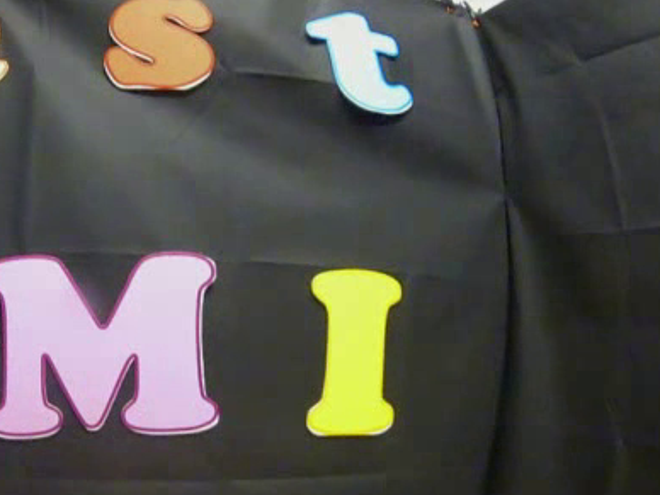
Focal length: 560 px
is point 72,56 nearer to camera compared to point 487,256 Yes.
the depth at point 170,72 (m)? 0.993 meters.
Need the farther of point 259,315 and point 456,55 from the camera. Point 456,55.
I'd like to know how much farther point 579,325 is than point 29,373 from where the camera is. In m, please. 0.225 meters.
